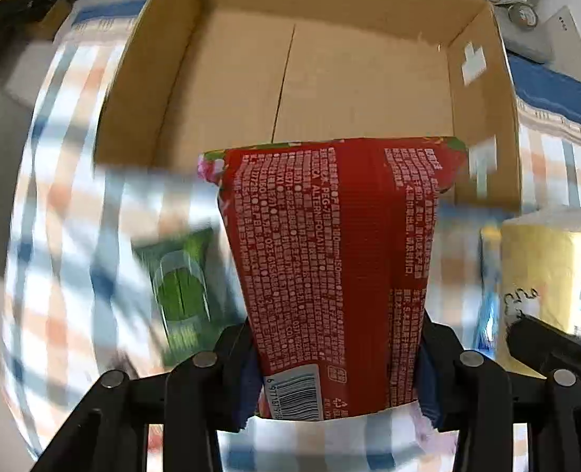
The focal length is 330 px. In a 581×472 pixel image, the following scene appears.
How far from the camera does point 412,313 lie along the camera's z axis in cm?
8.5

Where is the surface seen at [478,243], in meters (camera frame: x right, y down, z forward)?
(0.210, 0.012, 0.323)

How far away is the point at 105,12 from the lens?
0.323m

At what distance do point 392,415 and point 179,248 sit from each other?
274mm

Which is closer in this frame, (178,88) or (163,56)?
(163,56)

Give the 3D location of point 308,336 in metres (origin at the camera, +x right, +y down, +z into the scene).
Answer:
(0.005, 0.029, 0.089)

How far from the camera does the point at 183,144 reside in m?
0.309

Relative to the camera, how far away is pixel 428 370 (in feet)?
0.261

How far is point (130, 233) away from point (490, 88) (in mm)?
391

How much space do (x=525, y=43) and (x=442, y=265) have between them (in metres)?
0.973

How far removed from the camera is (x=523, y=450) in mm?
295

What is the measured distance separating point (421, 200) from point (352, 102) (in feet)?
0.954

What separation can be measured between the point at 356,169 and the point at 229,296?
25.0 centimetres

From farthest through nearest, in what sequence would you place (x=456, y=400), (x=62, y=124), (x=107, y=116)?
(x=62, y=124)
(x=107, y=116)
(x=456, y=400)

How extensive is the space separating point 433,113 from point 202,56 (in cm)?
27.7

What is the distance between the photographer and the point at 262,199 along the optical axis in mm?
75

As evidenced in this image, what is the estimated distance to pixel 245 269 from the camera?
0.274 ft

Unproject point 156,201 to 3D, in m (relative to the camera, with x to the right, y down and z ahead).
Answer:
(-0.135, -0.031, 0.303)

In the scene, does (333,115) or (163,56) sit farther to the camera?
(333,115)

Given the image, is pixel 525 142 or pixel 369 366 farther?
pixel 525 142

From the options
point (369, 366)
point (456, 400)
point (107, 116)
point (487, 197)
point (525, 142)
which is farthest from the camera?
point (525, 142)

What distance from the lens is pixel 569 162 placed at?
336 mm

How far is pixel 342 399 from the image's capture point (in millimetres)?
100
